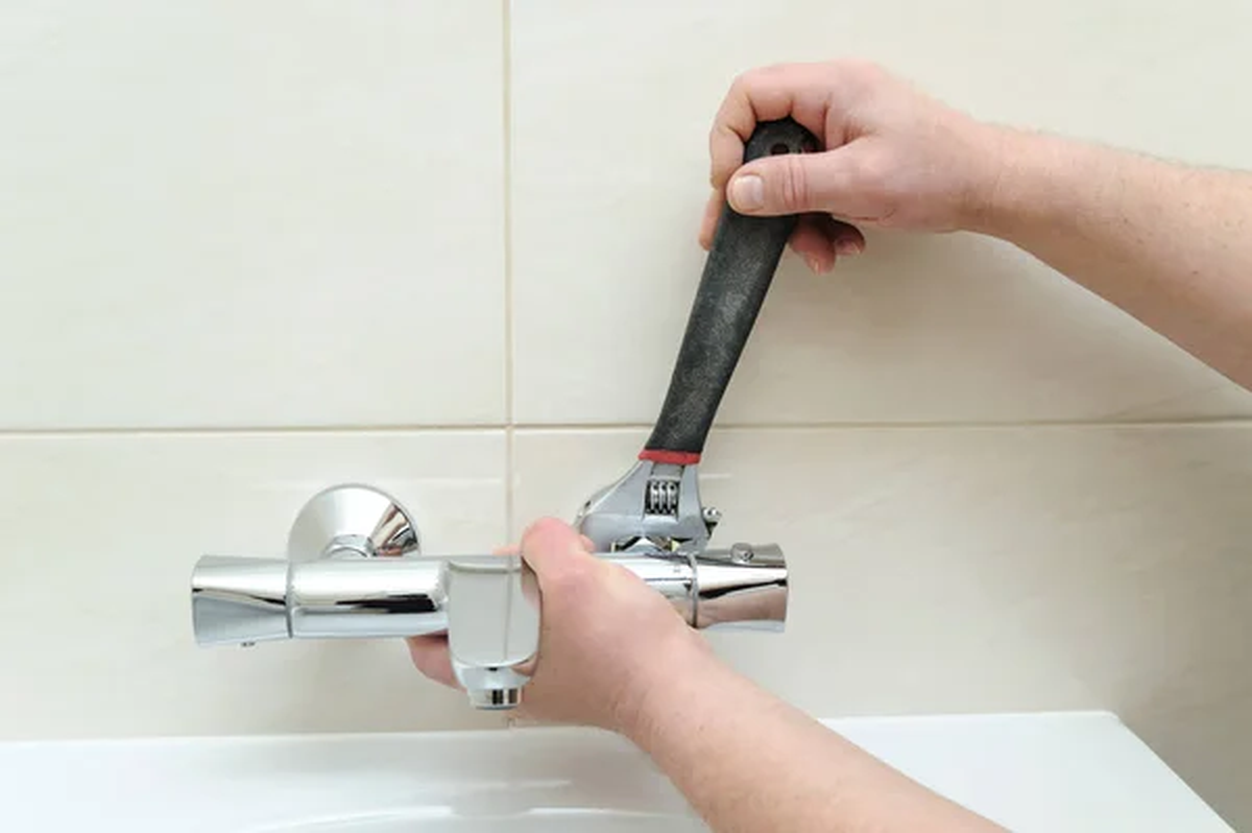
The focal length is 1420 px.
- bigger (the adjustable wrench or the chrome faucet at <447, 596>): The chrome faucet.
